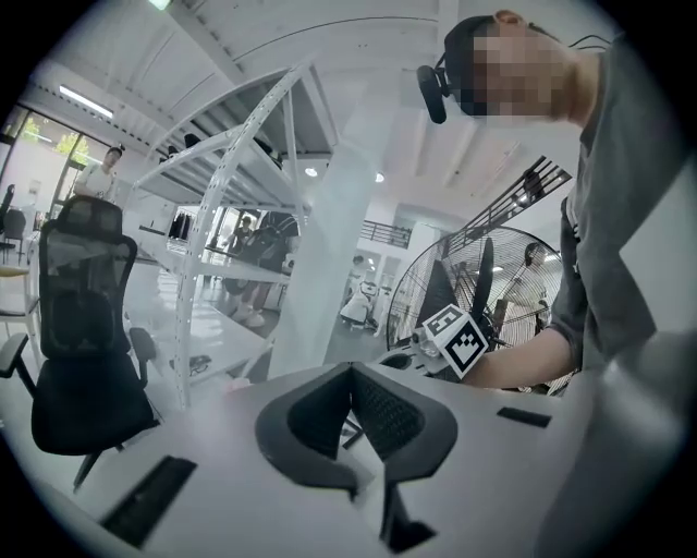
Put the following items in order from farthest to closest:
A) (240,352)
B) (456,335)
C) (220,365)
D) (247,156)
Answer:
(240,352) > (220,365) > (247,156) > (456,335)

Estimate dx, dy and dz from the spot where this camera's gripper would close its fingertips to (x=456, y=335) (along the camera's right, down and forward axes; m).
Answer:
(0.133, 0.020, 0.076)

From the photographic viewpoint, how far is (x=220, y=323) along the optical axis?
88.6cm

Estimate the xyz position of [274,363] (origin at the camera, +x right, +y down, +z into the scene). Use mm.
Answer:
(-372, 430, 736)

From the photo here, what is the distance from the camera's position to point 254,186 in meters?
0.731

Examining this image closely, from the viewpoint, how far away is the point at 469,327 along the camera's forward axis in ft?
0.614

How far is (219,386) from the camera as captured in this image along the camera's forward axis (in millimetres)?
458

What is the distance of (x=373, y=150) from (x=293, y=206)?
549mm

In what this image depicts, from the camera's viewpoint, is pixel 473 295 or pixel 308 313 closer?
pixel 473 295

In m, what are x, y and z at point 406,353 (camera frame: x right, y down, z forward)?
(0.098, 0.127, 0.256)

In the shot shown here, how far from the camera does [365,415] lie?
8.2 cm

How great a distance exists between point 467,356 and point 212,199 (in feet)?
1.981

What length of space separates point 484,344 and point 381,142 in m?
1.053

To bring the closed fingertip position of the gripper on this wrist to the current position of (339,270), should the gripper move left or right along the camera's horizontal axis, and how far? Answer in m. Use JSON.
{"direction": "left", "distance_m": 0.053}

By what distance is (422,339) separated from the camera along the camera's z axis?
0.241 metres

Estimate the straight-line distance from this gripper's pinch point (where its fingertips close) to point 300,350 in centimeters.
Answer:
71.8

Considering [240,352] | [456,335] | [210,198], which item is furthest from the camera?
[240,352]

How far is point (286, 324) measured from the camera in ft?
2.417

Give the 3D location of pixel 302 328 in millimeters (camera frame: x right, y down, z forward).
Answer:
(-215, 232, 727)

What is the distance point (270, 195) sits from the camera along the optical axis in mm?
815

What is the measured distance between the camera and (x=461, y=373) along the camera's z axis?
176 mm

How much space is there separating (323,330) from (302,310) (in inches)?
6.31

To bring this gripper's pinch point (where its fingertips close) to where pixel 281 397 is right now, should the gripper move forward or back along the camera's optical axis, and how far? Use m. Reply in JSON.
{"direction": "back", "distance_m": 0.050}

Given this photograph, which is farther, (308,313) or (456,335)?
(308,313)

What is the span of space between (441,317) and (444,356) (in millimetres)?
73

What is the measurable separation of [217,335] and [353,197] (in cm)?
102.5

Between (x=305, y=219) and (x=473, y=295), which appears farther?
(x=305, y=219)
